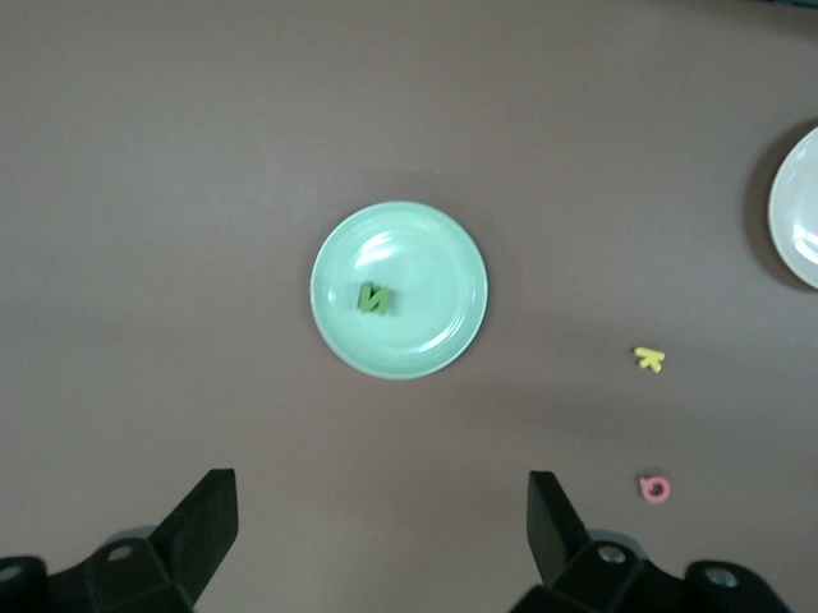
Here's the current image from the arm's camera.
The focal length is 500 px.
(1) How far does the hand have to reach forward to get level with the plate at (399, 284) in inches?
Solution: 16.7 inches
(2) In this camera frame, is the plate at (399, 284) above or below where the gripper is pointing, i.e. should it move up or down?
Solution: Up
